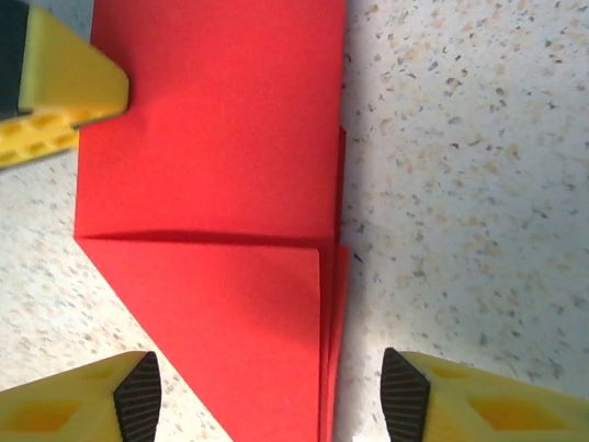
How far is the paper at 208,206 beyond where the jaws currently end, along the gripper axis?
A) 7.4 cm
B) 3.8 cm
Answer: A) 7.4 cm
The paper at 208,206: left or right of the hand?
A) left
B) right
Answer: A) left
